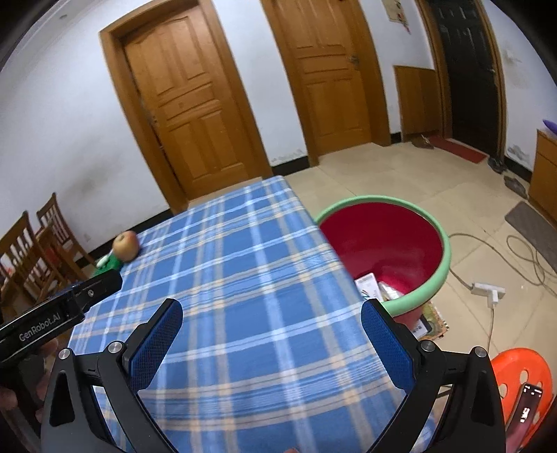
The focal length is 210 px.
| the white packet seen at x=366, y=283 camera distance | 47.3 centimetres |
| est. distance the white cap seen at x=102, y=262 to the apple seen at x=126, y=244 | 8.8 centimetres |
| sensor-to-apple seen at x=126, y=244 distance | 39.7 centimetres |
| which nearer the blue plaid tablecloth seen at x=251, y=279 or the white cap seen at x=102, y=262 | the blue plaid tablecloth |
| more distant of the spot at x=429, y=164 / the spot at x=275, y=375 | the spot at x=429, y=164 |
| camera-to-spot at x=308, y=189 distance | 159.8 centimetres |
| the spot at x=359, y=124 depth (from camera) | 194.5 centimetres |
